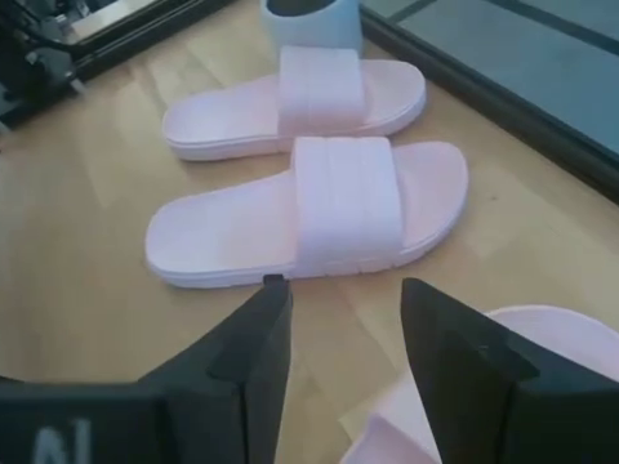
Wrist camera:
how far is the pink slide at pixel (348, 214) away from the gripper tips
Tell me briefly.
The pink slide at pixel (348, 214) is 17.0 cm away.
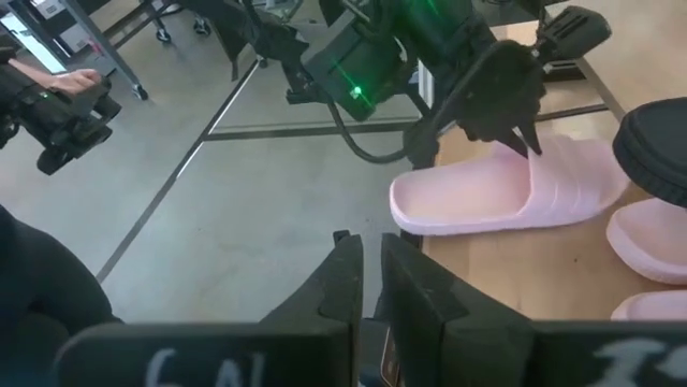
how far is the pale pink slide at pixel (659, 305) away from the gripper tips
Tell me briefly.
The pale pink slide at pixel (659, 305) is 29.9 cm away.
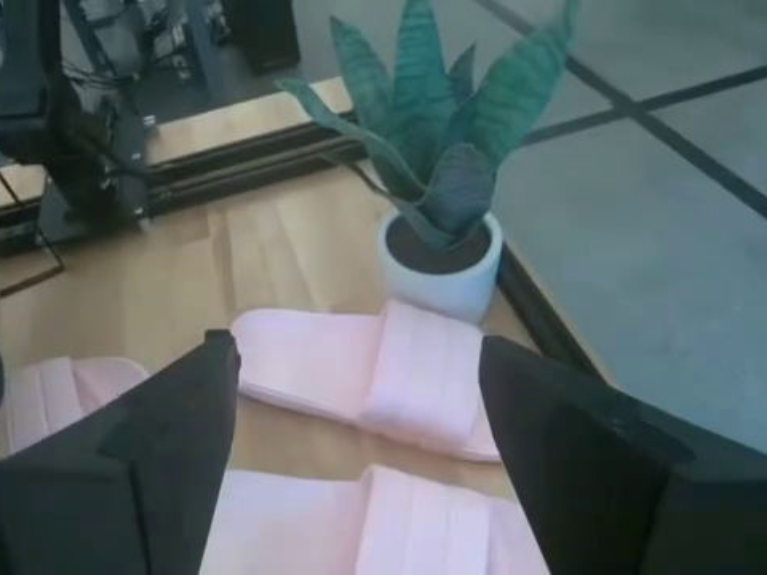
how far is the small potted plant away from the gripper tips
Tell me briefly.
The small potted plant is 27.3 cm away.
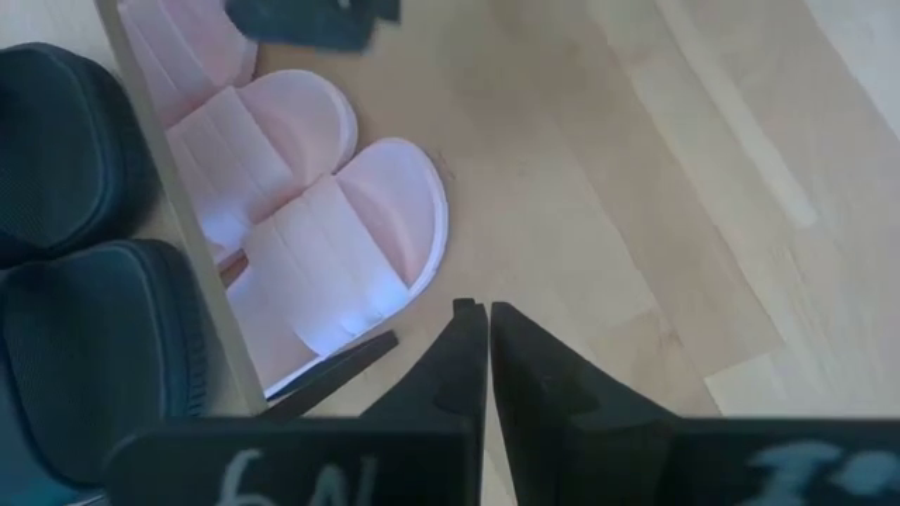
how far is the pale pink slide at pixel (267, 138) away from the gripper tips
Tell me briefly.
The pale pink slide at pixel (267, 138) is 26.6 cm away.
